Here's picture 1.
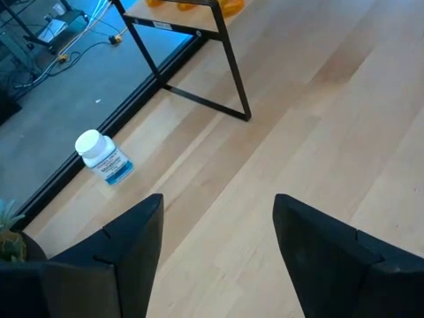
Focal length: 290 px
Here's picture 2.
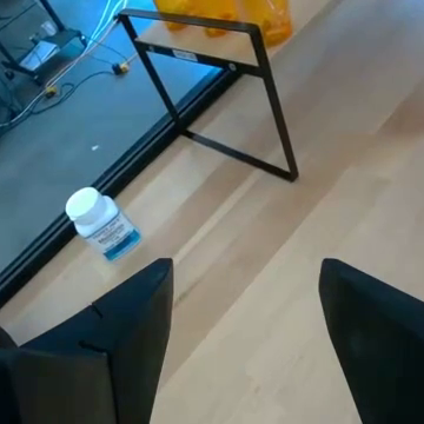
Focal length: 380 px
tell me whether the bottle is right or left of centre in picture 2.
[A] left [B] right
A
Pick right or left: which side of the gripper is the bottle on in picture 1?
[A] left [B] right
A
